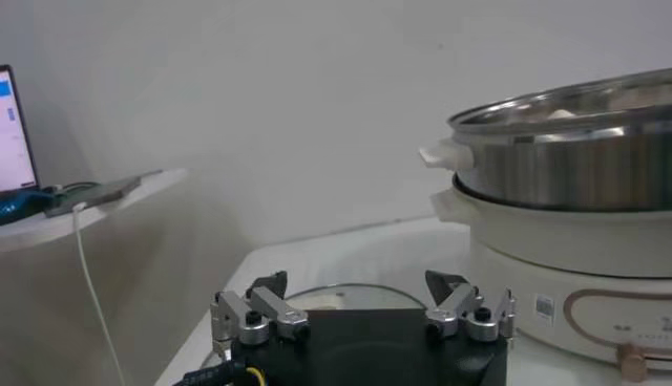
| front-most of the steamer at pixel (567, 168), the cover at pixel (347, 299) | The steamer |
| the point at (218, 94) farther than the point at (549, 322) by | 15.5 inches |
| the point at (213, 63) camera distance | 26.9 inches |
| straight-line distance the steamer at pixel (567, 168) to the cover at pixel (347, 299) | 12.7 inches |
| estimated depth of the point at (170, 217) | 30.7 inches |
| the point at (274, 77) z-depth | 26.9 inches |
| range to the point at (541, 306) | 12.1 inches |
